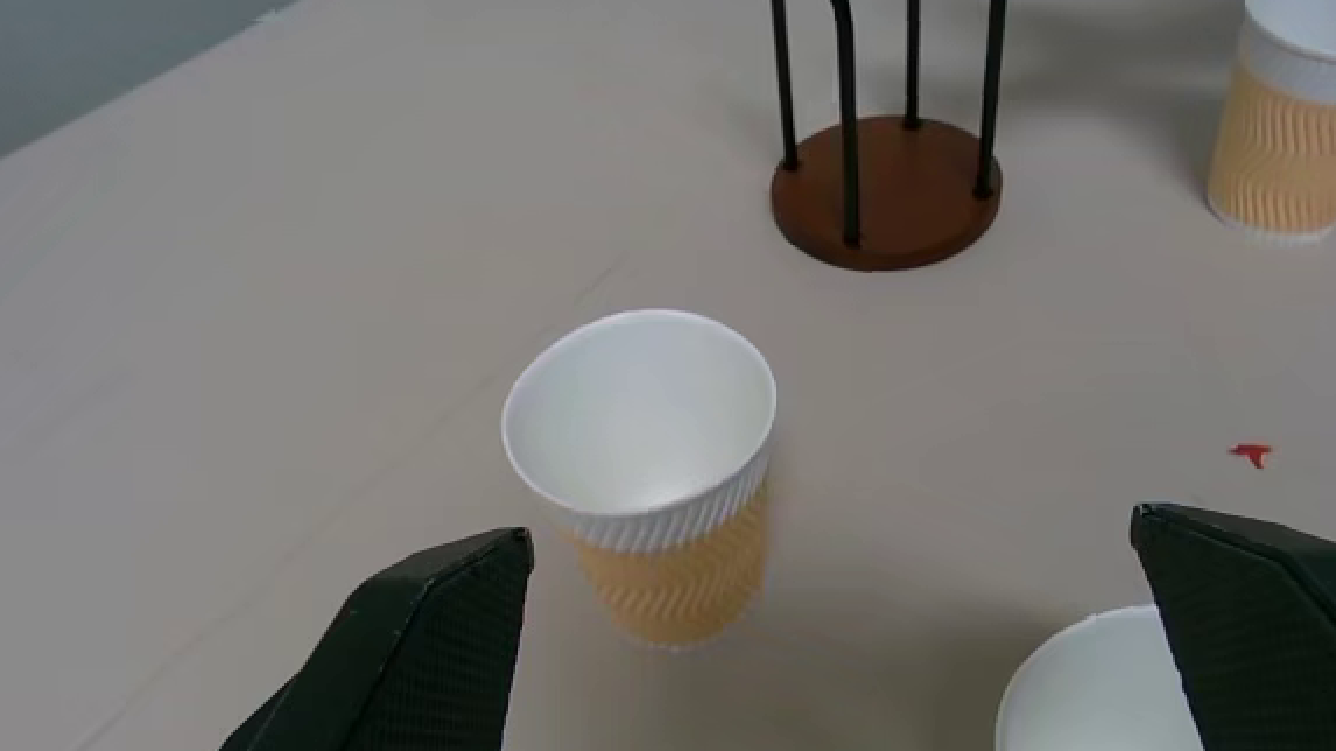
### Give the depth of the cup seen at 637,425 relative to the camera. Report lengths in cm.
25.9 cm

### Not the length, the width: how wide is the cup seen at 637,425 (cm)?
6.2 cm

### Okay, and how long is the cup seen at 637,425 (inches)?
3.6 in

